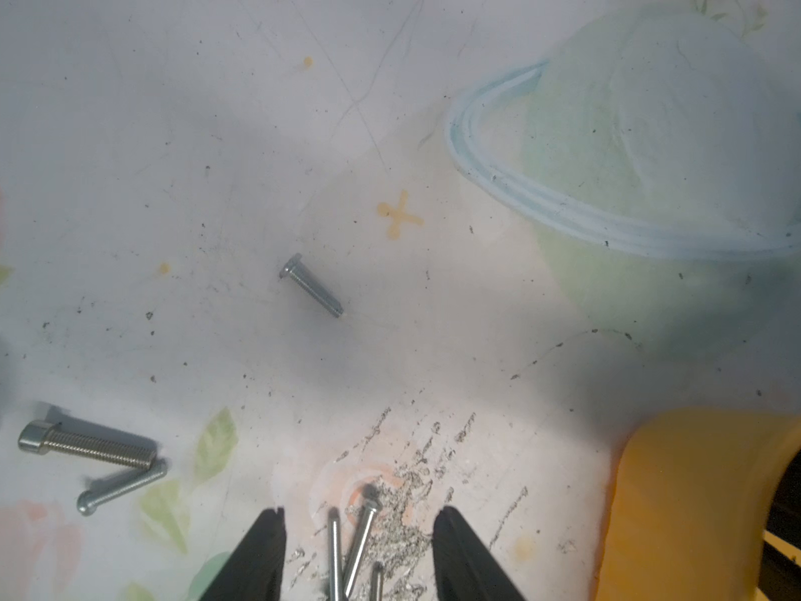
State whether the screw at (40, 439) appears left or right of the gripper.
left
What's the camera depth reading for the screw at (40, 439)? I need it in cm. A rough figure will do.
13 centimeters
